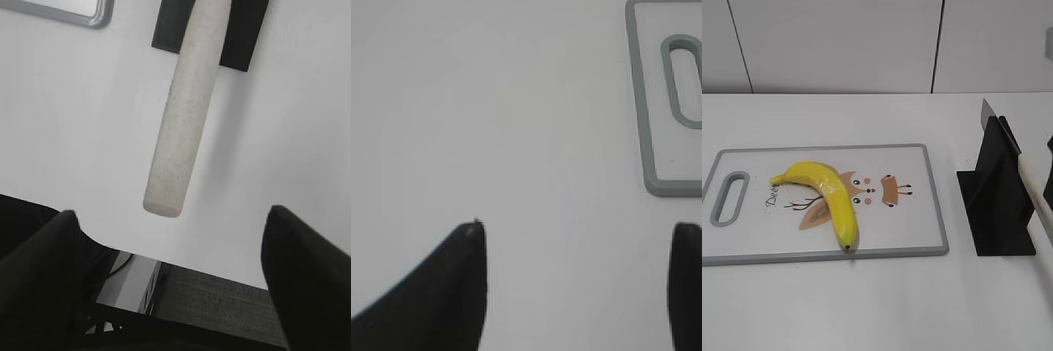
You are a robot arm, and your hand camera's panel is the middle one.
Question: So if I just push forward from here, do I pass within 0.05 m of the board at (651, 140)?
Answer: nope

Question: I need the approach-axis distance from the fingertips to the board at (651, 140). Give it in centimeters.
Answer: It's 28.2 cm.

